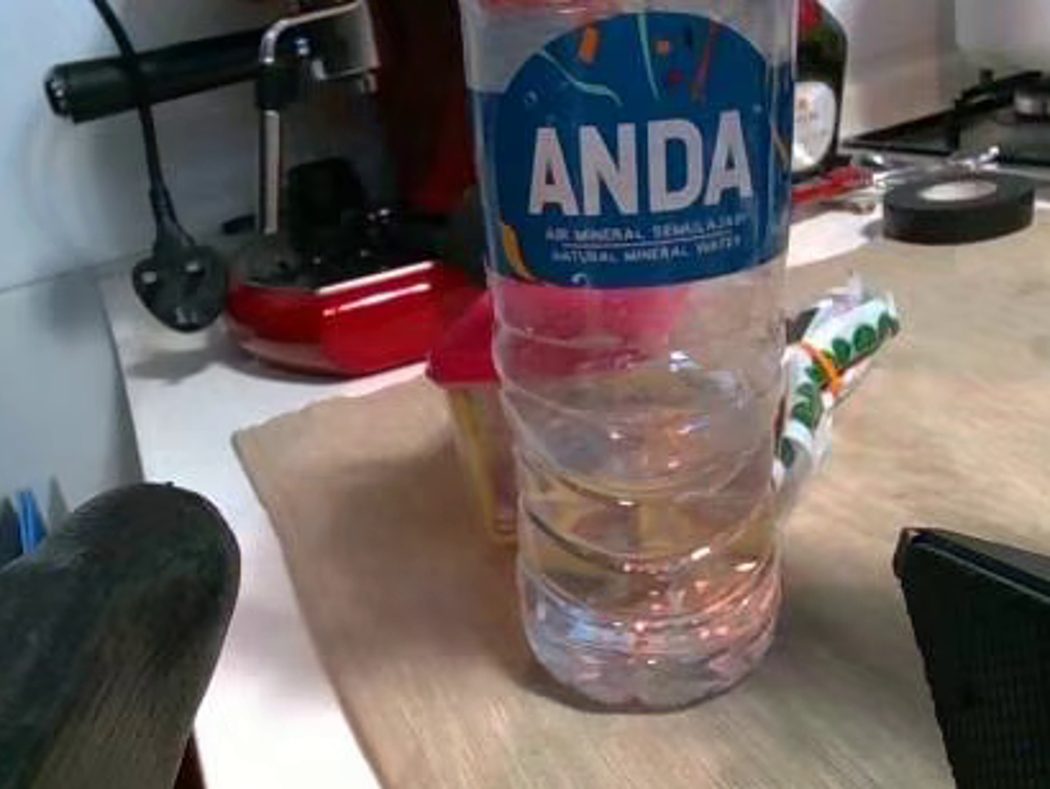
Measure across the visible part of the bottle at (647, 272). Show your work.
True size ≈ 5.6 cm
Endpoints: (490, 272), (784, 272)
Size in the image = 784 - 490 = 294 px
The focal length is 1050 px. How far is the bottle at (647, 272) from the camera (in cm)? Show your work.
Distance = focal length * true size / size in the image = 1050 * 5.6 / 294 = 20.0 cm
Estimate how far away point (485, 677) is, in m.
0.253
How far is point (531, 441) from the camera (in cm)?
21.4
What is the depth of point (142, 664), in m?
0.076
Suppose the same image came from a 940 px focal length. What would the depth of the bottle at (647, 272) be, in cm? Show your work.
Distance = focal length * true size / size in the image = 940 * 5.6 / 294 = 17.9 cm
